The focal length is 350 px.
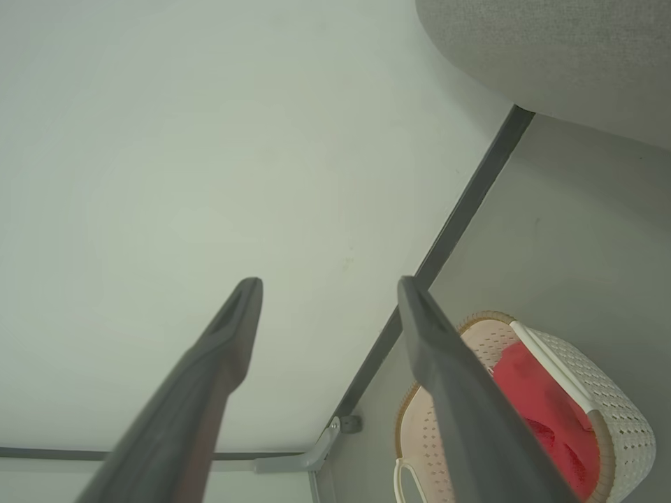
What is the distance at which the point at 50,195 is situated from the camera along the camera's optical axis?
493 mm

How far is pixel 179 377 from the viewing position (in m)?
0.07

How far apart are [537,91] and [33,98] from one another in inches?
23.23

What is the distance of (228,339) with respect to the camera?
0.08m

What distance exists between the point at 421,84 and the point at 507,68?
20.3 cm

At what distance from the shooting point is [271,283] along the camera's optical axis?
0.65 metres

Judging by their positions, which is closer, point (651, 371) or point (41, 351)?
point (651, 371)

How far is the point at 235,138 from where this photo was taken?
0.51 m

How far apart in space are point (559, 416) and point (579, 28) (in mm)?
355

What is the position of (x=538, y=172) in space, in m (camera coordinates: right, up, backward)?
(0.328, 0.128, -0.547)

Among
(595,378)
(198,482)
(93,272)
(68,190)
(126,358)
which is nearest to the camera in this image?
(198,482)

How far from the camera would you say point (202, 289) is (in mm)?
629

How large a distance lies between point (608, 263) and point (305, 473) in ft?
2.98

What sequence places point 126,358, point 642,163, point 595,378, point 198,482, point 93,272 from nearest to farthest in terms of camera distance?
1. point 198,482
2. point 595,378
3. point 642,163
4. point 93,272
5. point 126,358

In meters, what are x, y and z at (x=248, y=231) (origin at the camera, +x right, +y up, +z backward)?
(-0.148, 0.034, -0.587)

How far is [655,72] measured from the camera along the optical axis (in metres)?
0.20

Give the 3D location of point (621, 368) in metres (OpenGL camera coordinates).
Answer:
(0.345, -0.140, -0.380)

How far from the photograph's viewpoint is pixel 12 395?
26.10 inches

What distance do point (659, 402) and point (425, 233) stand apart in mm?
424

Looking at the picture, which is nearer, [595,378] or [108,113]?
[595,378]

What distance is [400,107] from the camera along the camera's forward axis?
0.53 m

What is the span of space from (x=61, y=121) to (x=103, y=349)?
42.8cm
